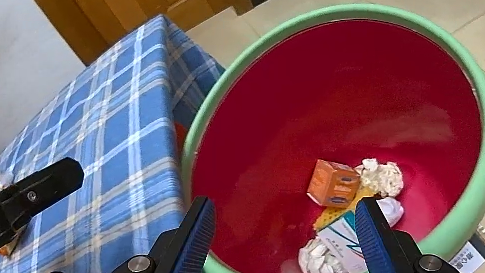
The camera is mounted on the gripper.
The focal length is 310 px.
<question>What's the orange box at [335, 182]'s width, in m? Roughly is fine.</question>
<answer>Best guess: 0.06 metres.</answer>
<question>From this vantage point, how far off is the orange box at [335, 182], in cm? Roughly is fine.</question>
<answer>Around 37 centimetres.</answer>
